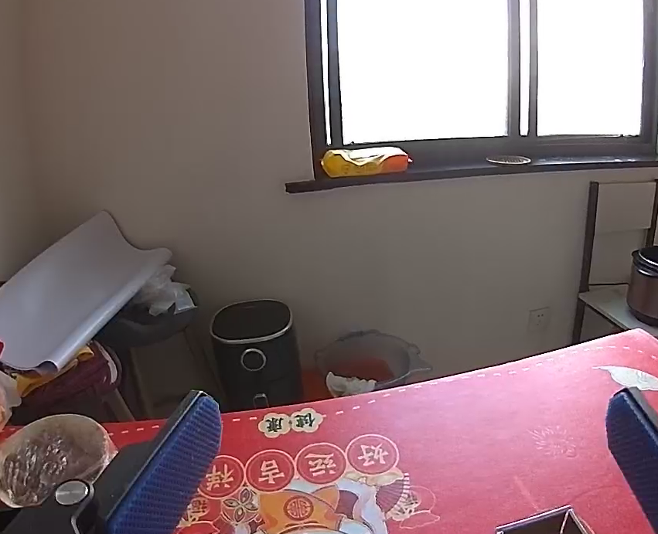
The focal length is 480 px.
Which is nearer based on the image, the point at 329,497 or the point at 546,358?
the point at 329,497

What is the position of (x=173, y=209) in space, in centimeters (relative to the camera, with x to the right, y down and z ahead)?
(-45.3, -16.0, 132.2)

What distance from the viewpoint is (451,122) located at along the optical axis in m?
1.48

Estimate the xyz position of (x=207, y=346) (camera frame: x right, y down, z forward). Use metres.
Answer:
(-0.375, 0.241, 1.416)

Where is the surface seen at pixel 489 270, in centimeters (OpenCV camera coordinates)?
(53.0, 1.1, 152.3)

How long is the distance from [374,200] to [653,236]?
117.2 centimetres

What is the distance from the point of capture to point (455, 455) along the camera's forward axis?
60.4cm

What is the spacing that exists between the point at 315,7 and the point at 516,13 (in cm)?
67.8

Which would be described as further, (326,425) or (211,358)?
(211,358)

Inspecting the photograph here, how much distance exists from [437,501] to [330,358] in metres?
0.92

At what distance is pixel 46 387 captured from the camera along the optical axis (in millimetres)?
794

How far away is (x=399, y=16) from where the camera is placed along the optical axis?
1324 millimetres

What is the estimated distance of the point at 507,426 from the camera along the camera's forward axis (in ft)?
2.10

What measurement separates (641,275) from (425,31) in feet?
3.48

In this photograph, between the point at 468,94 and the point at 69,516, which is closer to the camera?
the point at 69,516

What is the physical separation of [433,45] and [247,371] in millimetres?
1126

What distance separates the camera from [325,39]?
1.30m

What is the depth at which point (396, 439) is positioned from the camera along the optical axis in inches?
25.66

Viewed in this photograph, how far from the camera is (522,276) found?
1.55 meters

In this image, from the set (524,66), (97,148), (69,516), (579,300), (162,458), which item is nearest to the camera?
(69,516)

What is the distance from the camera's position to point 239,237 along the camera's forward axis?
1.37m

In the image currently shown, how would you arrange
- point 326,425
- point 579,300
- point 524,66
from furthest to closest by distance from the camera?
point 579,300 > point 524,66 > point 326,425

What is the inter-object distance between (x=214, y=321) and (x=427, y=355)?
73.8cm
